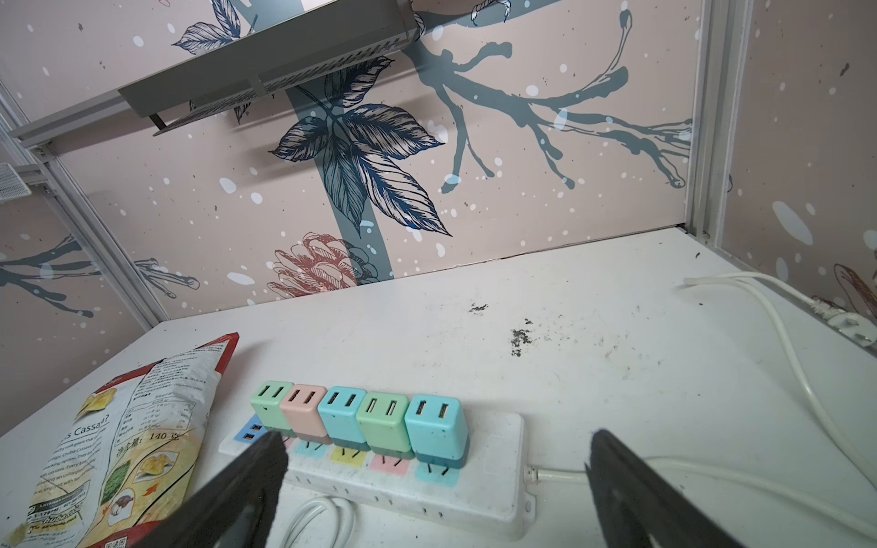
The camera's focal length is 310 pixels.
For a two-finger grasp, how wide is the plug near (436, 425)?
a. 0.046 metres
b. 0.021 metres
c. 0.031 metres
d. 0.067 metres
a
